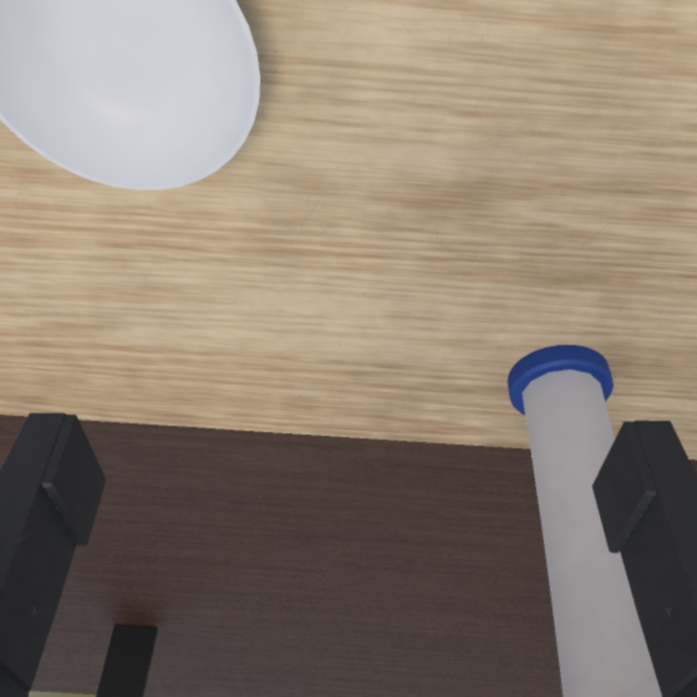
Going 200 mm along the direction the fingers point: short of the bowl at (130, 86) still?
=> Yes.
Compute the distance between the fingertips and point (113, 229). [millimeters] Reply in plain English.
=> Point (113, 229) is located 442 mm from the end effector's fingertips.
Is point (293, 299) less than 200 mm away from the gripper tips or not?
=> No.
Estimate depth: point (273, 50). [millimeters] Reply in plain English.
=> The photo places point (273, 50) at a depth of 408 mm.
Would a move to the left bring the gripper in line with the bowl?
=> Yes.
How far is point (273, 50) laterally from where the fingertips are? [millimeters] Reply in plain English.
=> Seen from the wrist camera, point (273, 50) is offset from the fingertips by 48 mm left.
